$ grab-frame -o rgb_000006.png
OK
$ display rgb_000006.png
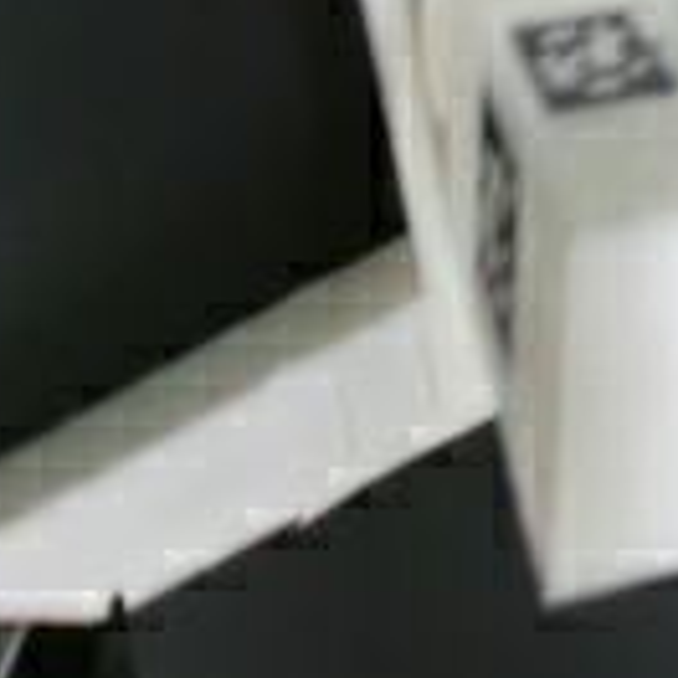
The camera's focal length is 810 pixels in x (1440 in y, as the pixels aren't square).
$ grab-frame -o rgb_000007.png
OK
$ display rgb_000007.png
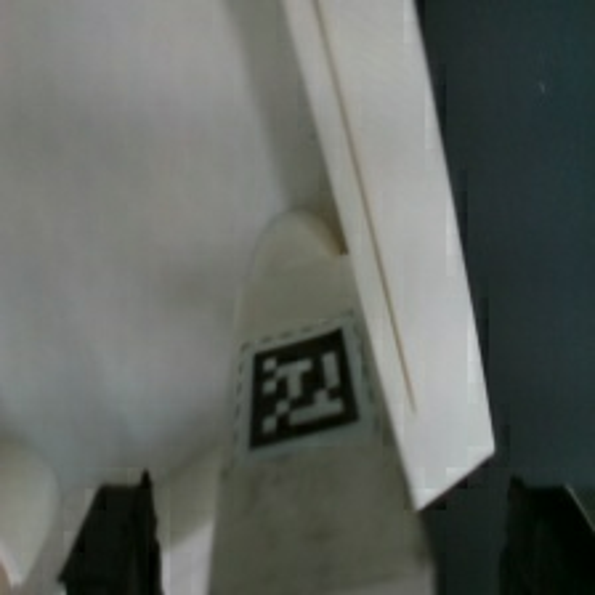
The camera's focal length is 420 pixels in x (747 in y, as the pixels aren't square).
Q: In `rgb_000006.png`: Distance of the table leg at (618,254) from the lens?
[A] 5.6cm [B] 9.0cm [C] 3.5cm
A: B
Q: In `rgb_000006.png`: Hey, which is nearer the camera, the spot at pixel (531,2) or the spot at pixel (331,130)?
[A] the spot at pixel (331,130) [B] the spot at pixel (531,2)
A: B
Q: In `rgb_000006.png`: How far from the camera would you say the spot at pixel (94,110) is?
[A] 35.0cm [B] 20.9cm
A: B
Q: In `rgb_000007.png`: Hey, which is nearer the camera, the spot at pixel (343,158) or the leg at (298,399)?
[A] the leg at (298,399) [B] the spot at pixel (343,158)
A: A
